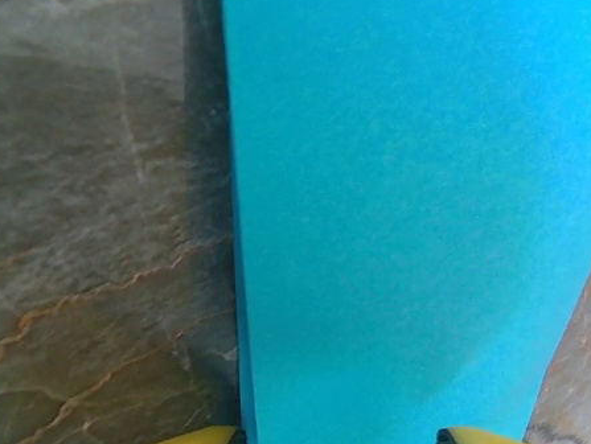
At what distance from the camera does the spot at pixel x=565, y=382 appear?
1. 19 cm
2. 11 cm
1
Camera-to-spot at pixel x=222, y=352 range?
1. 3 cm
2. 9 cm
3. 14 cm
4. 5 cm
2
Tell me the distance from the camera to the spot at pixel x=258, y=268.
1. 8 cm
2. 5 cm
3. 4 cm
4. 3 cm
1
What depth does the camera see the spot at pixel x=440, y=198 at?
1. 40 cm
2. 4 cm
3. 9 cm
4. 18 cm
3
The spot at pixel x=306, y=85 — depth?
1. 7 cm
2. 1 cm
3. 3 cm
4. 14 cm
1
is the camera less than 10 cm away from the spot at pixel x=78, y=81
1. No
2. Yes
2
